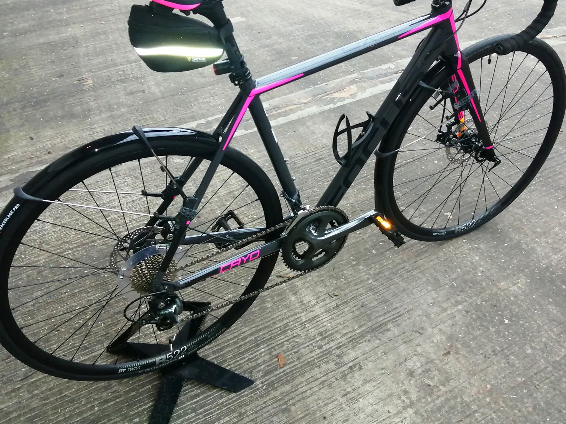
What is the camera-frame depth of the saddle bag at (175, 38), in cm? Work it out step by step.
Edge pixels: (128, 27), (223, 54)
Actual size parallel to the image plane ≈ 18.2 cm
Size in the image = √((223 − 128)² + (54 − 27)²) = 99 px
Focal length ≈ 540 px
Depth = focal length × actual size ÷ size in the image = 540 × 18.2 ÷ 99 = 99.3 cm
